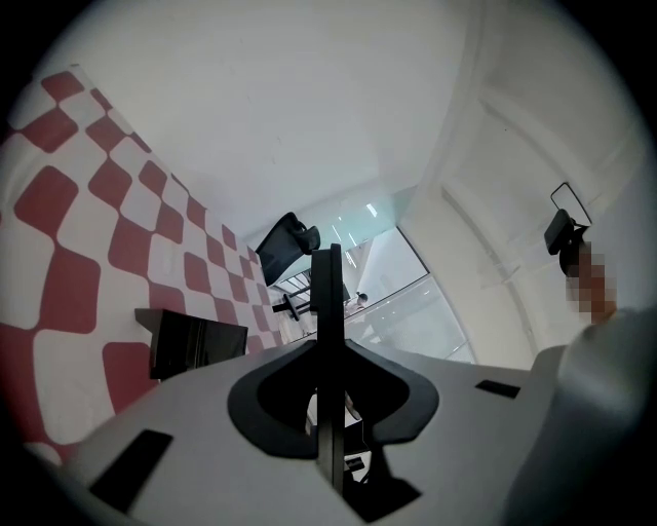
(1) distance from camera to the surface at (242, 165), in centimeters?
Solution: 77 cm
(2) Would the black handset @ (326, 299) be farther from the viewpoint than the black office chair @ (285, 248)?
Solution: Nope
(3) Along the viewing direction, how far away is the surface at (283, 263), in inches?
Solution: 47 in
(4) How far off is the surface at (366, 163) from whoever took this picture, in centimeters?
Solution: 112 cm
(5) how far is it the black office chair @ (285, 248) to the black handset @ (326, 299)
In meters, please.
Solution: 1.02 m
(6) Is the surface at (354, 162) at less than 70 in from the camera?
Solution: Yep
